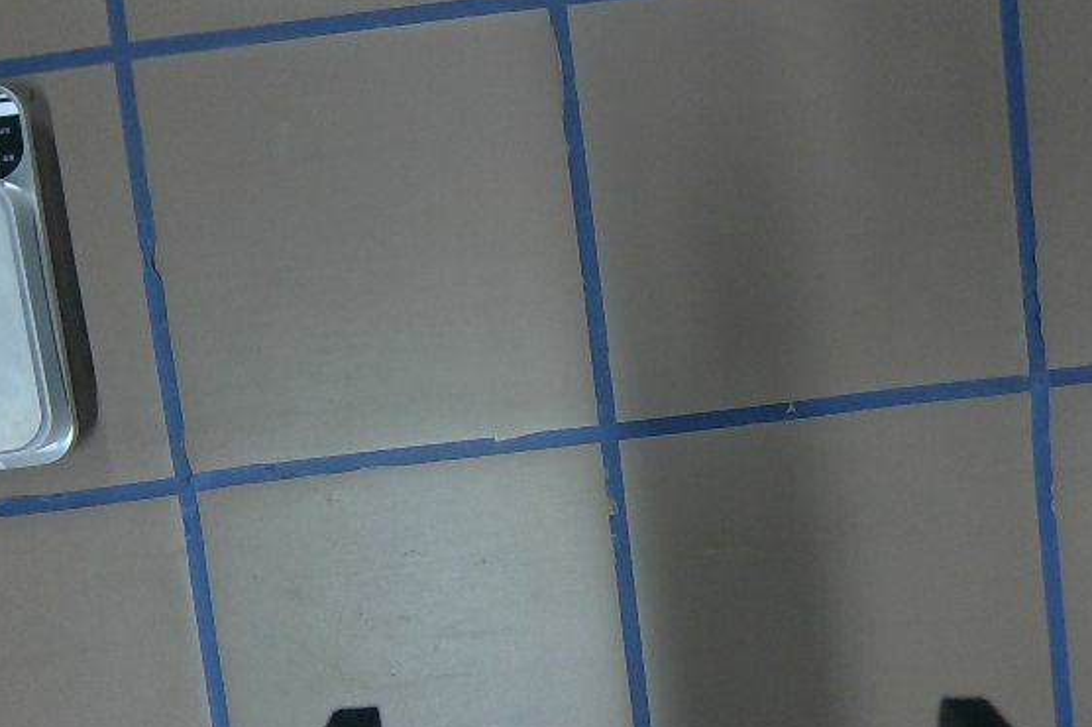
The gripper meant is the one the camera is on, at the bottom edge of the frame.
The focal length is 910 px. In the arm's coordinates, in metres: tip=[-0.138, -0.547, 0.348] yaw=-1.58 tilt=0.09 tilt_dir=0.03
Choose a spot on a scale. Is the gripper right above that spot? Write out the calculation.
Scale: pixel (12, 407)
Spot straight below the gripper: (612, 485)
Gap right in the image ≈ -0.314 m
Gap up in the image ≈ 0.051 m
Image right, in the arm's axes = (cos(yaw), sin(yaw)) = (cos(-1.58), sin(-1.58)) = (-0.009, -1.000)
Image up, in the arm's axes = (-sin(yaw), cos(yaw)) = (1.000, -0.009)
Move = gap right × image right + gap up × image up = -0.314 × (-0.009, -1.000) + 0.051 × (1.000, -0.009) = (0.054, 0.314) m
Goal = tip + move = (-0.138, -0.547) + (0.054, 0.314) = (-0.084, -0.233) m
Length of the move = √(0.054² + 0.314²) = 0.319 m
Lined up (within 0.02 m)? 0.319 ≥ 0.02, so no
